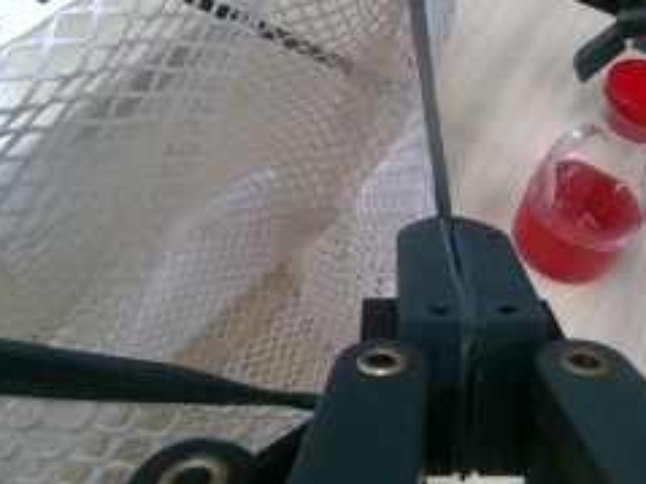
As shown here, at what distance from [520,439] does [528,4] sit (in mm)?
500

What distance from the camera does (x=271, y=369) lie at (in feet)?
0.917

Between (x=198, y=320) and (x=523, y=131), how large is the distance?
10.05 inches

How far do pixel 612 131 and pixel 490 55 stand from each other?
217 mm

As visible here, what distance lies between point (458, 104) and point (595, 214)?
0.519 ft

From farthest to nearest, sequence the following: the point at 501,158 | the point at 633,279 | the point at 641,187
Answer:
1. the point at 501,158
2. the point at 633,279
3. the point at 641,187

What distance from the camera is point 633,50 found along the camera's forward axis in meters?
0.420

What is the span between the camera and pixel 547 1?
49.7cm

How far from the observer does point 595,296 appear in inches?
12.64

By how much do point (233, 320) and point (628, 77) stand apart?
215 mm

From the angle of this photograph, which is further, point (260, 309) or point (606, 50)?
point (606, 50)

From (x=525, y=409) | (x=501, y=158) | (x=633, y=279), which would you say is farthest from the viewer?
(x=501, y=158)

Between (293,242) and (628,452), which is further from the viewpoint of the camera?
(293,242)

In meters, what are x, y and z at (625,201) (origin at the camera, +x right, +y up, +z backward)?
(0.151, 0.020, -0.276)

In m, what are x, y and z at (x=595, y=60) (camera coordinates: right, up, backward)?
(0.194, 0.129, -0.395)

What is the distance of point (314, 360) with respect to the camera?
28.2 cm

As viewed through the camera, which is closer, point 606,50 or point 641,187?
point 641,187

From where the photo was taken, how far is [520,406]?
79 millimetres

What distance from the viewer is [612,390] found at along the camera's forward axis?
0.063 meters

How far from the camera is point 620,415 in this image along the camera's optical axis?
0.059 meters

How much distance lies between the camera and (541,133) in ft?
1.300

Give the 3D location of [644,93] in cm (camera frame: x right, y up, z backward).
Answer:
(14.1, 6.5, -24.0)
